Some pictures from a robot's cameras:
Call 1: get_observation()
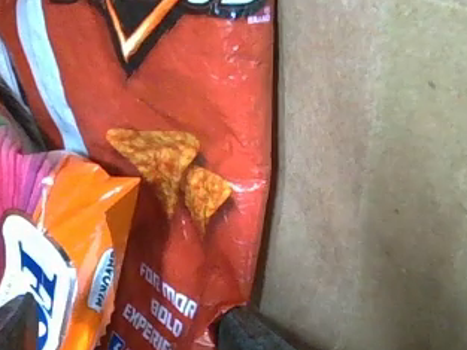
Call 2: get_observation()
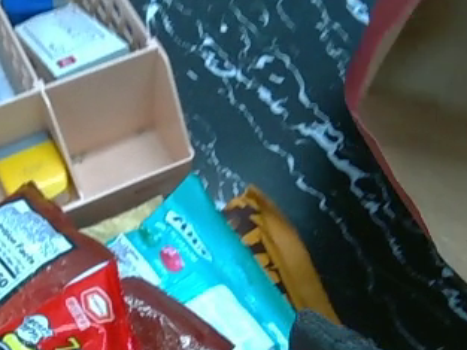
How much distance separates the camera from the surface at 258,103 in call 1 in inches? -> approx. 4.7 inches
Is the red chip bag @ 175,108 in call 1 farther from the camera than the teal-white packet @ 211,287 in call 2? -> no
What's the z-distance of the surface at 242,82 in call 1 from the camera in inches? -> approx. 4.7 inches
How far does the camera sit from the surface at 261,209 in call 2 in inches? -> approx. 16.2 inches
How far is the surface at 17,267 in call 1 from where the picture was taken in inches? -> approx. 6.3 inches
